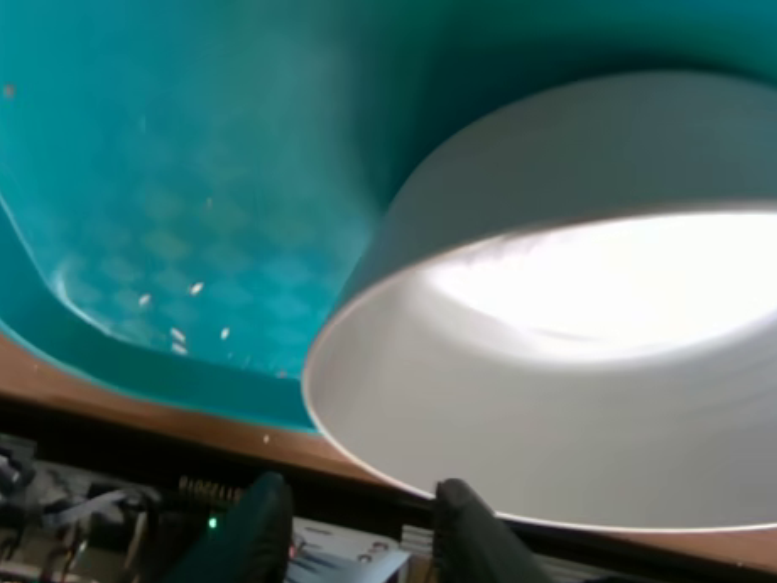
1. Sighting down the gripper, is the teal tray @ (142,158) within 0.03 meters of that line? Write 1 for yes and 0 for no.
0
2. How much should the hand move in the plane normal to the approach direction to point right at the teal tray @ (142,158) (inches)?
left: 2.0 inches, up: 1.8 inches
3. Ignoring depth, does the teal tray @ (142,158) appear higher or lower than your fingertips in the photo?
higher
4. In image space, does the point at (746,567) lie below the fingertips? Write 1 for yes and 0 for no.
1
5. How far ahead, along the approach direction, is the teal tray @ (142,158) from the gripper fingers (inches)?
2.4 inches
